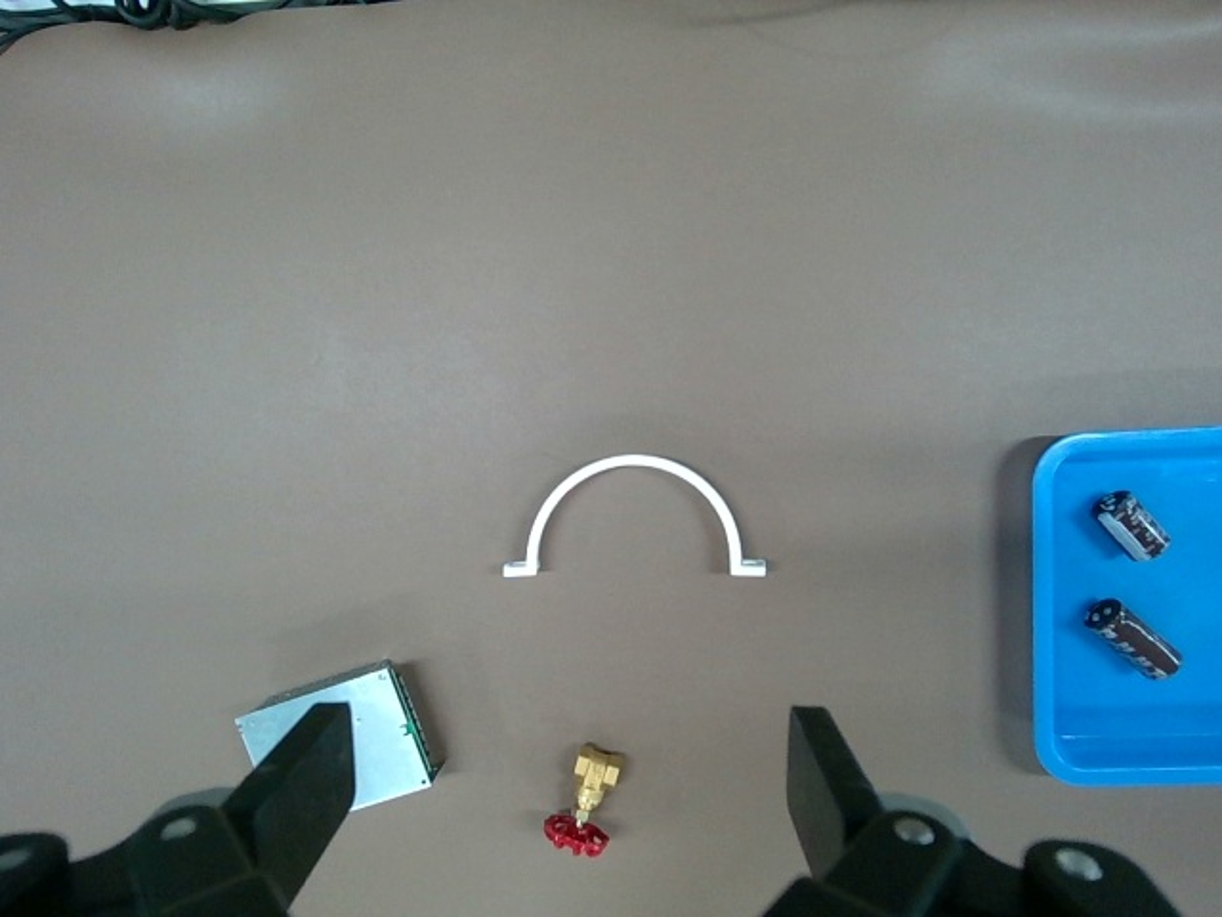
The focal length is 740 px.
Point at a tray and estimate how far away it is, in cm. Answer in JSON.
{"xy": [1114, 726], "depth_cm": 56.9}
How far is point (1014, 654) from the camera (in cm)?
57.2
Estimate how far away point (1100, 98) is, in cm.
53.9
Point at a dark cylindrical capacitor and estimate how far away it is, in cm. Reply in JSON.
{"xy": [1110, 619], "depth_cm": 53.8}
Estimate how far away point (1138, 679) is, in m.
0.566
